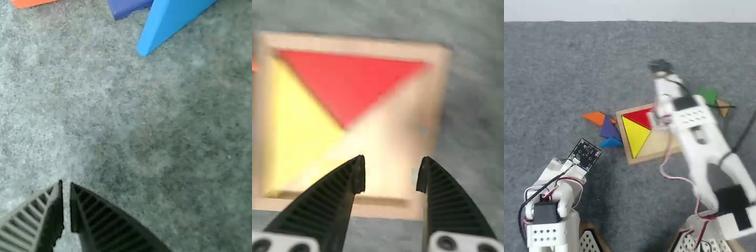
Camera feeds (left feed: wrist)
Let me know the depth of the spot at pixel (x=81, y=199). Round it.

around 11 cm

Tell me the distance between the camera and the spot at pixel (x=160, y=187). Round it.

around 12 cm

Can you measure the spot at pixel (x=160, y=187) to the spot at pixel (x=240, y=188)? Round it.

around 3 cm

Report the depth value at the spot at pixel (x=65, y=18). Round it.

around 15 cm

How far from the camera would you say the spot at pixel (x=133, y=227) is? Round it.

around 9 cm

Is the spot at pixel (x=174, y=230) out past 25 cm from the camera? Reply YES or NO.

NO

